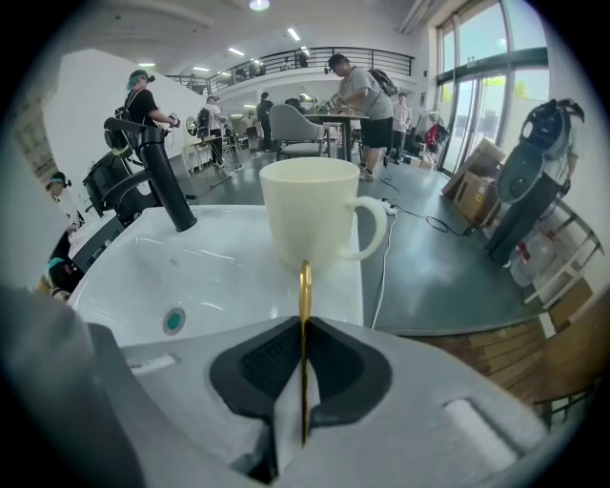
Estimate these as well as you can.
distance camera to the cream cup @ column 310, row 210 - 10.4 cm
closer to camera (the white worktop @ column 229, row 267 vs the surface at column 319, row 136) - The white worktop @ column 229, row 267
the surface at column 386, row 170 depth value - 221.0 cm
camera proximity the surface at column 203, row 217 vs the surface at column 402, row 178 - The surface at column 203, row 217
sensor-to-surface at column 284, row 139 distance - 100.7 cm
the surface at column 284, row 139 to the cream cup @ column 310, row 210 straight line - 124.3 cm
